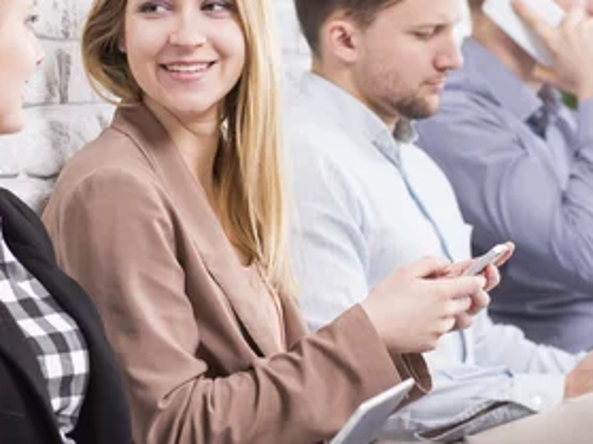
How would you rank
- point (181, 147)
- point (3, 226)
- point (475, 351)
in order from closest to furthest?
point (3, 226) < point (181, 147) < point (475, 351)

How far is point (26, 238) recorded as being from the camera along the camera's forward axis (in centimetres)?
170

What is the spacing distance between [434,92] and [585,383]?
0.51m

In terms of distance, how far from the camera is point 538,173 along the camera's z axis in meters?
2.82

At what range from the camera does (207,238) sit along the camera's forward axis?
79.2 inches

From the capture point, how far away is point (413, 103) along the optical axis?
256 cm

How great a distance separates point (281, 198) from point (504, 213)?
0.76m

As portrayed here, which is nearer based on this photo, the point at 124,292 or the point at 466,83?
the point at 124,292

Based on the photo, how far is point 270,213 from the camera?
212cm

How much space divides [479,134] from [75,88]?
36.5 inches

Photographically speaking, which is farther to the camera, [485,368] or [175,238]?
[485,368]

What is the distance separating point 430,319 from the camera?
6.52ft

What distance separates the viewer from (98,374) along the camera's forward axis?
5.52 feet

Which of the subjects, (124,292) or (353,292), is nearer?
(124,292)

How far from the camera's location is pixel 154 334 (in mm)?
1892

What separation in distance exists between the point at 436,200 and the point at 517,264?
34 centimetres

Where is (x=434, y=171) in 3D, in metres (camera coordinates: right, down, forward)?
(0.22, -0.08, 2.66)

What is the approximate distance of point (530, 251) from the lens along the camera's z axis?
2800mm

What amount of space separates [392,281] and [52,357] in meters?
0.50

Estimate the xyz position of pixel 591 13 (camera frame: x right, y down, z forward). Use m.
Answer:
(0.57, -0.40, 3.20)

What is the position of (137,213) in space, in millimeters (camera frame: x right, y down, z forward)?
(-183, -10, 1920)

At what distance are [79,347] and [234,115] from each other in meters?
0.53

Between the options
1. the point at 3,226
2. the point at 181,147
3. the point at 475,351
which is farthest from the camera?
the point at 475,351
